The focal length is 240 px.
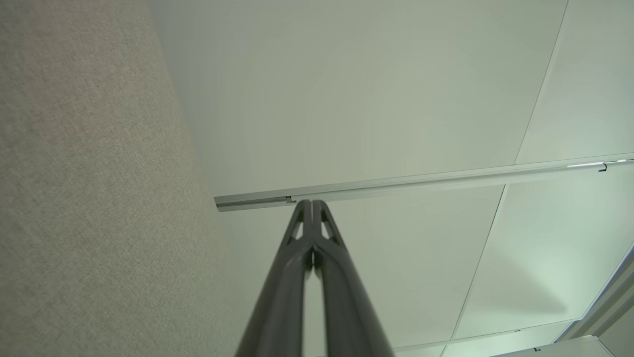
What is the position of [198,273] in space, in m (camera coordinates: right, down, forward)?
(-0.154, 0.134, 0.322)

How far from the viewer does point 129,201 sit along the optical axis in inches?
8.29

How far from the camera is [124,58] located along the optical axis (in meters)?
0.224

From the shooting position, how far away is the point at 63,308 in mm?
142

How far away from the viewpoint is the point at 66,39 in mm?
161

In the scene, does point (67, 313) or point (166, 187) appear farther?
point (166, 187)

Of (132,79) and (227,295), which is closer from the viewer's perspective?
(132,79)

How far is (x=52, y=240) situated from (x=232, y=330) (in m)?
0.369

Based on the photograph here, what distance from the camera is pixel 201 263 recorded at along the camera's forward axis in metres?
0.337

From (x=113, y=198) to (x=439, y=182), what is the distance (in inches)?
28.13

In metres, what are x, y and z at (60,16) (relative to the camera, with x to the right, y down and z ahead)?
(-0.177, -0.109, 0.158)

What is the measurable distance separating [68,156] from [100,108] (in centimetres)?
5.1

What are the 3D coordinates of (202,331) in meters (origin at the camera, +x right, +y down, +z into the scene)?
(-0.147, 0.207, 0.314)

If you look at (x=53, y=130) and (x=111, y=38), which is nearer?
(x=53, y=130)

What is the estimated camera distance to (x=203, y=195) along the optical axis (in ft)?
1.229

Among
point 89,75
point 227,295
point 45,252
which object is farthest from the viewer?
point 227,295

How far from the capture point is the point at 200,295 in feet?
1.055

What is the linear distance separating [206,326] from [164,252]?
14.5cm

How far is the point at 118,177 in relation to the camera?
201mm

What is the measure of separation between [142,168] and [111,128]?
1.87 inches

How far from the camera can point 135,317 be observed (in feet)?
0.662

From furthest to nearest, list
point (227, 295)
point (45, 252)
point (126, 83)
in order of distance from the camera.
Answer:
point (227, 295), point (126, 83), point (45, 252)

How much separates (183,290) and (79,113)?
211 mm
